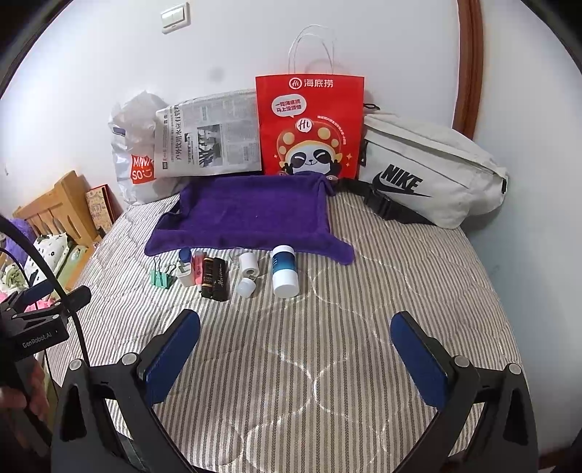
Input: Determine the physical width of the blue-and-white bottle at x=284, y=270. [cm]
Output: 3.6 cm
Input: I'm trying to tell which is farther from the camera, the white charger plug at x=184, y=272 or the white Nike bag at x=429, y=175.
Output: the white Nike bag
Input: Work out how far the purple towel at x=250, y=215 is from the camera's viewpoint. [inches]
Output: 17.5 in
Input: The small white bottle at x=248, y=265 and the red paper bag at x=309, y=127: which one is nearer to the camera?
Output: the small white bottle
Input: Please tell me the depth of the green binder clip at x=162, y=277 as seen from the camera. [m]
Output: 0.327 m
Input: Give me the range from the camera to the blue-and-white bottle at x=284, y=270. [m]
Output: 0.305 m
